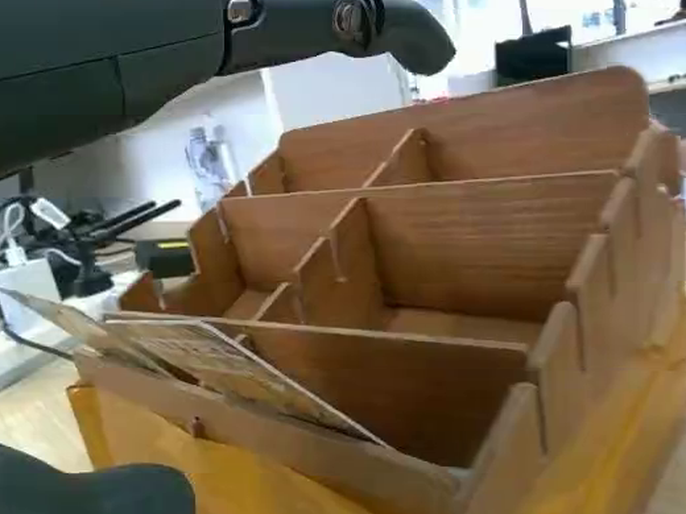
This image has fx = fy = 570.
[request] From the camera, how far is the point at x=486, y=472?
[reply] The point at x=486, y=472 sits about 11.7 centimeters away.
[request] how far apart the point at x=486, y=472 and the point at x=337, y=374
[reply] roughly 6.9 centimeters
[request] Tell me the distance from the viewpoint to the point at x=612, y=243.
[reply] Estimated at 15.9 centimeters.
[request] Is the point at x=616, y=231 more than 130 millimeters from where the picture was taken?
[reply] yes
